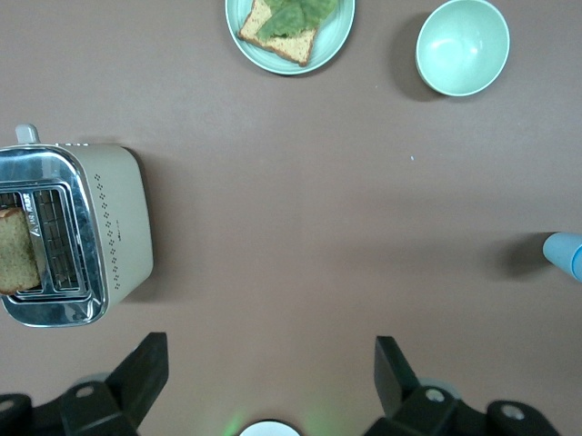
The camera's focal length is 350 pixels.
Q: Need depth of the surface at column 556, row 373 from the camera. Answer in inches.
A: 26.8 in.
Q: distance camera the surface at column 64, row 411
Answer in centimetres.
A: 9.8 cm.
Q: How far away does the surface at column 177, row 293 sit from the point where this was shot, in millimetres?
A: 666 mm.
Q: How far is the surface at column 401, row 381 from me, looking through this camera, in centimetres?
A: 11.5 cm.
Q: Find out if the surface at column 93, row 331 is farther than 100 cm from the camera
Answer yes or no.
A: No.
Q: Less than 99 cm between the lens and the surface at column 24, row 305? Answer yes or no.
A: Yes.
